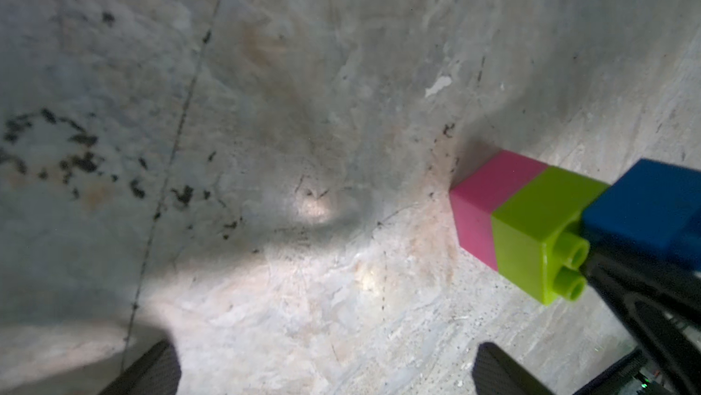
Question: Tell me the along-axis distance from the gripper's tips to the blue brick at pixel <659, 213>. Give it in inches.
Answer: about 0.7 inches

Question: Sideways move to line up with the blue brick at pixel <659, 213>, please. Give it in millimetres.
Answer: 102 millimetres right

